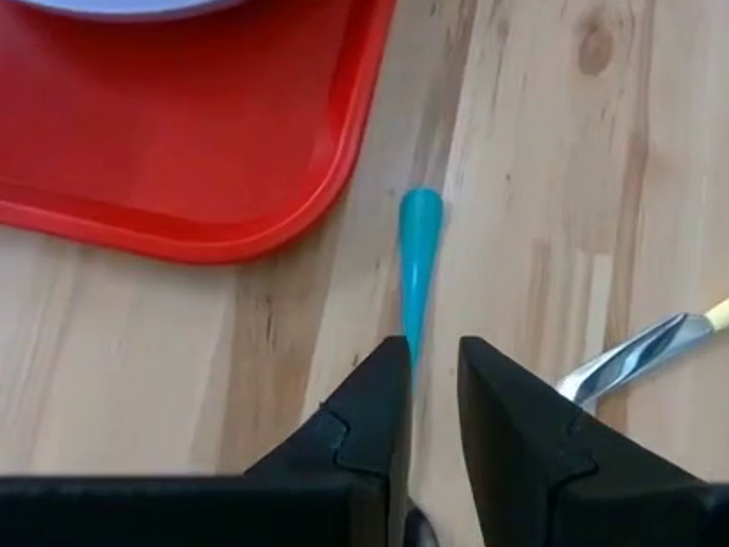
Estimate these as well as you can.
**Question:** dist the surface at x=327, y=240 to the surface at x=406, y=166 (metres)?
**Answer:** 0.053 metres

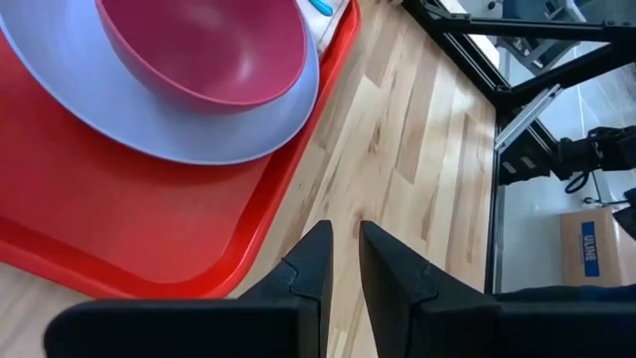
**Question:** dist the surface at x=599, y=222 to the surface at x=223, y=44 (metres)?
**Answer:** 3.590 metres

